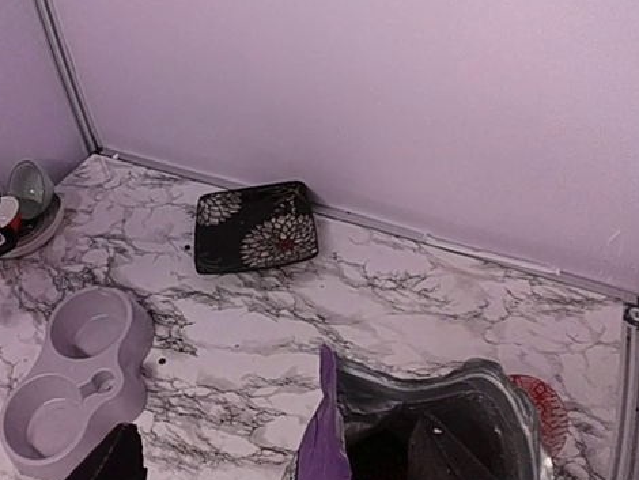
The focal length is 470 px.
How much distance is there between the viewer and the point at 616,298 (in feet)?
2.09

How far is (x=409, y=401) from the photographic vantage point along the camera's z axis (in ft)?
0.88

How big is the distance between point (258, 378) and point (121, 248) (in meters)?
0.36

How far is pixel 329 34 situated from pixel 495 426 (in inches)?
21.18

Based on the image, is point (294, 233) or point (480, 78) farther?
point (294, 233)

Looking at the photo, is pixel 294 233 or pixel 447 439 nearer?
pixel 447 439

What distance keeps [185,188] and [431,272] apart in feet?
1.60

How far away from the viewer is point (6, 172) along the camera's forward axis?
83.3cm

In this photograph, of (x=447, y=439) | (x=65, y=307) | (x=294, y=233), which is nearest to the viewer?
(x=447, y=439)

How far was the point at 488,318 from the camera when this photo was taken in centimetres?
63.1

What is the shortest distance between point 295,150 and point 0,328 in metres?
0.59

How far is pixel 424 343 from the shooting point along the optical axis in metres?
0.61

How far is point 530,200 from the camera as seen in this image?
640mm

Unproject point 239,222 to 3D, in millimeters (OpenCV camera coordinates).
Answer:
(-134, -30, 783)

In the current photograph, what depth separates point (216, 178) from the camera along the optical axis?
0.89 m

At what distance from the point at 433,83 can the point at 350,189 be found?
25.0 cm

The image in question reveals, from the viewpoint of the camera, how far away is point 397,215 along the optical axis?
30.45 inches

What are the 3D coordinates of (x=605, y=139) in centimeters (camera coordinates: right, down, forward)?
(37.6, -12.3, 52.6)

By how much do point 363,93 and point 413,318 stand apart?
0.33 metres

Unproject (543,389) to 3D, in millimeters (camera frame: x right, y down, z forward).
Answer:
(265, 177, 494)

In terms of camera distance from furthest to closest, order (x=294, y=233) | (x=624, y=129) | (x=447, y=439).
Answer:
1. (x=294, y=233)
2. (x=624, y=129)
3. (x=447, y=439)

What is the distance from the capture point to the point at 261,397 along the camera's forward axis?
22.23 inches

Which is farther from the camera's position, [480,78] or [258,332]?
[258,332]
